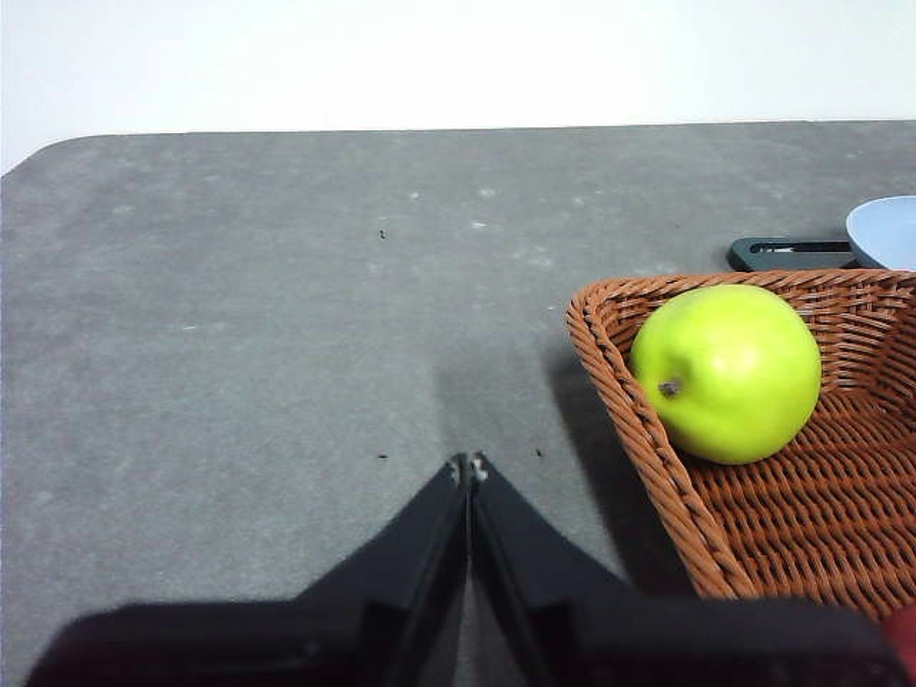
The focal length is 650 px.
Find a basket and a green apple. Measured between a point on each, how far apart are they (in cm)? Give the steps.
Basket: pixel (812, 521), depth ~ 26.0 cm
Green apple: pixel (723, 358), depth ~ 24.5 cm
Offset in the image plane ~ 7.7 cm
Depth offset = 26.0 - 24.5 = 1.5 cm
Distance = sqrt(offset in the image plane**2 + depth offset**2) = sqrt(7.7**2 + 1.5**2) = 7.8 cm
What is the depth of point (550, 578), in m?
0.083
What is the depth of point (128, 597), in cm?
24.1
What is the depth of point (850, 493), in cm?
27.4
